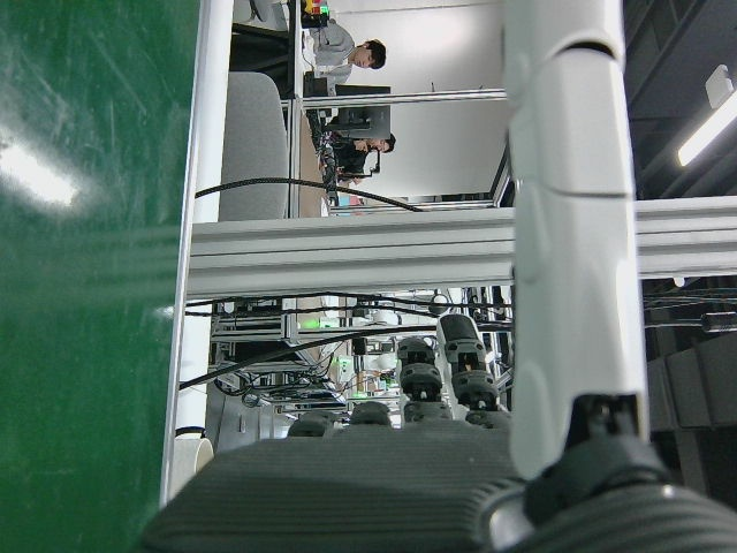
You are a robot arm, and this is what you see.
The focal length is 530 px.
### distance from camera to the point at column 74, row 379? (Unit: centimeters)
18.8 centimeters

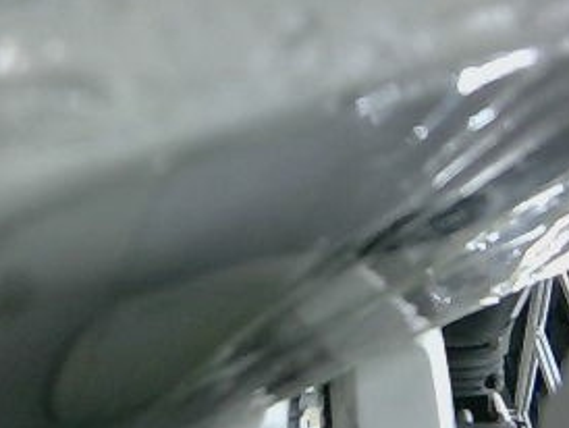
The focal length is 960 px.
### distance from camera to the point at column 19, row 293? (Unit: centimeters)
8.7 centimeters

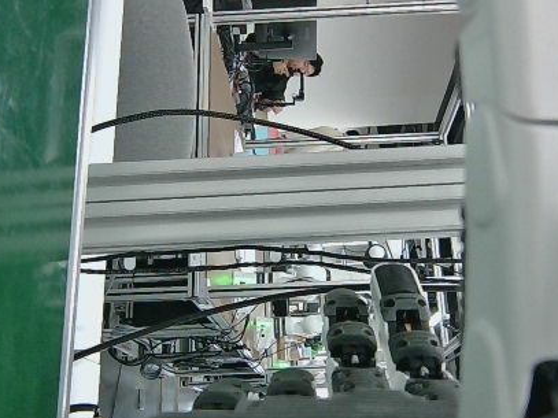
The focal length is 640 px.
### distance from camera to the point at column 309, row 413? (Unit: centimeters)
8.4 centimeters

